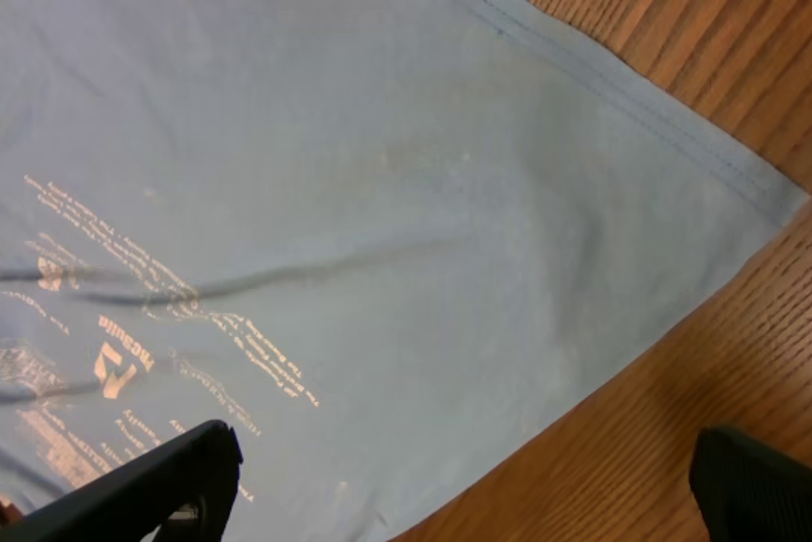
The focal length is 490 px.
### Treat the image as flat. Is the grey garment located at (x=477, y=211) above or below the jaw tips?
Above.

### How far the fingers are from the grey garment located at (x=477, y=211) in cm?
15.6 cm.

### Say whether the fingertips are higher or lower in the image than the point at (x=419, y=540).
Higher.

